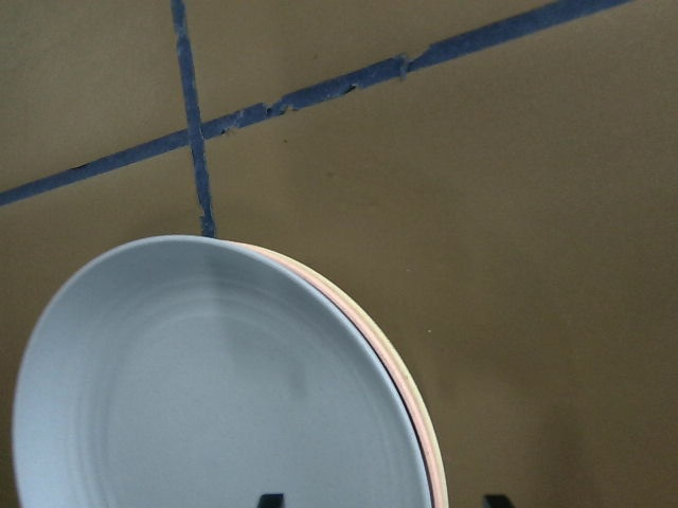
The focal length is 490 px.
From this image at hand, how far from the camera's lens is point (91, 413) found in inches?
10.89

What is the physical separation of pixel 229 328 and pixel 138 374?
0.066m

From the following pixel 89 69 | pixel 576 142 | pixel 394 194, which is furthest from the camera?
pixel 89 69

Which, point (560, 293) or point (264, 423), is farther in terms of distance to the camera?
point (264, 423)

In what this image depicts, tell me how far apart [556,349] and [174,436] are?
0.651 feet

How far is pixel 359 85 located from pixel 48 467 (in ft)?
0.882

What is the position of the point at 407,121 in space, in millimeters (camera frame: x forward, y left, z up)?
(232, -32, 62)

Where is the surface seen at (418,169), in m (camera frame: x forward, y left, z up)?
(0.230, -0.037, 0.039)

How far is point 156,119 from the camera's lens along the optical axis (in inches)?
11.57

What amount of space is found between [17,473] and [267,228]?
0.638ft

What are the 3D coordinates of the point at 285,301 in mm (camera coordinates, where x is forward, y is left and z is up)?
(231, 26, -23)

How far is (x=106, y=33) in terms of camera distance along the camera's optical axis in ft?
1.020

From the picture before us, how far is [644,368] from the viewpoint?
19.4 cm

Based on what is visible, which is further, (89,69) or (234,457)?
(89,69)

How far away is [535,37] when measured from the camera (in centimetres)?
20.9

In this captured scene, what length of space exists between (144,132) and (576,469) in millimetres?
287

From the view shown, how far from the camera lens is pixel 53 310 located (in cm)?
25.5

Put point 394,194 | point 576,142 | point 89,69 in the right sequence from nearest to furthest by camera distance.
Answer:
point 576,142, point 394,194, point 89,69

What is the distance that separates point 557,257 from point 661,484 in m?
0.097

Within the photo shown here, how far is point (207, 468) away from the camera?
257mm

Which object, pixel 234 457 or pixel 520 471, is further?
pixel 234 457

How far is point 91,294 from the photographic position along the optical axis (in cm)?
25.4

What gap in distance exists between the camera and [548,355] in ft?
0.682
